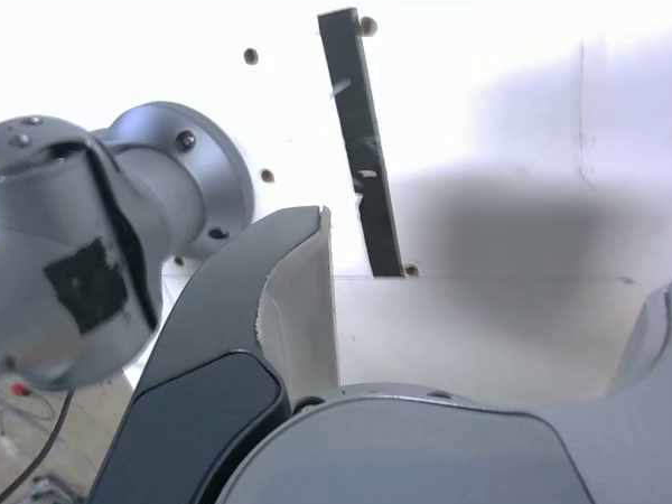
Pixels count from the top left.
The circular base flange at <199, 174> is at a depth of 25.8 cm.
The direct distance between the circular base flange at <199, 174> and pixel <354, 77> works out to 10.7 cm.
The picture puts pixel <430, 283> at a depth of 26.7 cm.
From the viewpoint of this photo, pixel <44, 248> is 17.7 cm away.
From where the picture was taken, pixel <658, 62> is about 17.9 cm away.
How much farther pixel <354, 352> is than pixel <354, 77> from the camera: 9.8 cm.
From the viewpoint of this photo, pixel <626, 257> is 22.3 cm away.
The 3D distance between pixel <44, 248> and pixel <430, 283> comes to 20.1 cm.
